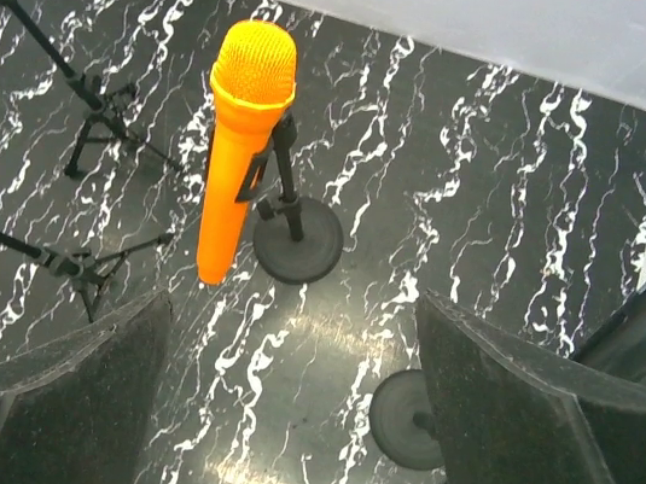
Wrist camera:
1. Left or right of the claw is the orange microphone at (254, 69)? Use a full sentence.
Horizontally, the orange microphone at (254, 69) is offset from the gripper to the left.
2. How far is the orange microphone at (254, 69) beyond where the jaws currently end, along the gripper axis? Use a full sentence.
Along the gripper's pointing direction, the orange microphone at (254, 69) lies ahead of the fingertips by 5.9 in.
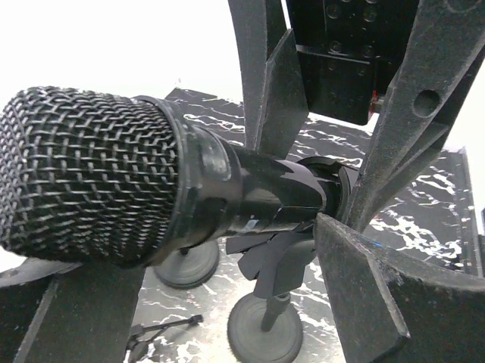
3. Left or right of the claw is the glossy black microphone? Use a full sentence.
Horizontally, the glossy black microphone is offset from the gripper to the left.
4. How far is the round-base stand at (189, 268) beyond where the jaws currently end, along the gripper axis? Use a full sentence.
Along the gripper's pointing direction, the round-base stand at (189, 268) lies ahead of the fingertips by 4.7 in.
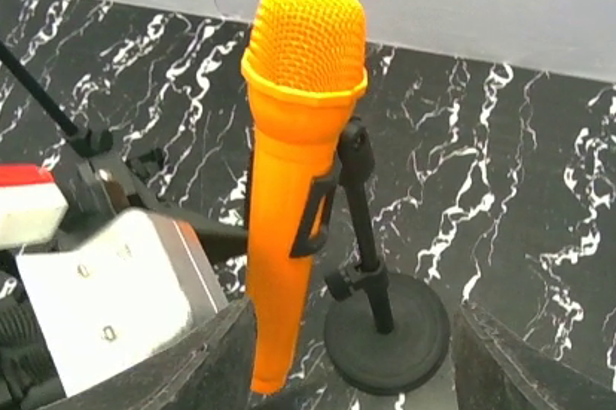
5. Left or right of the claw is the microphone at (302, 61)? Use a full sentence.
Horizontally, the microphone at (302, 61) is offset from the gripper to the left.
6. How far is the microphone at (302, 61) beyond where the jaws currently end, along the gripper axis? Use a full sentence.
Along the gripper's pointing direction, the microphone at (302, 61) lies ahead of the fingertips by 4.1 in.
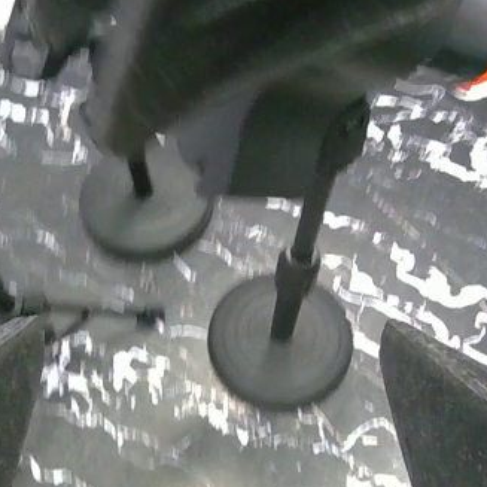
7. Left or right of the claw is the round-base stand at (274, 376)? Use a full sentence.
Horizontally, the round-base stand at (274, 376) is offset from the gripper to the right.
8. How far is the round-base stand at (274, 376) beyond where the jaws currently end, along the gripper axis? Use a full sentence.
Along the gripper's pointing direction, the round-base stand at (274, 376) lies ahead of the fingertips by 5.3 in.
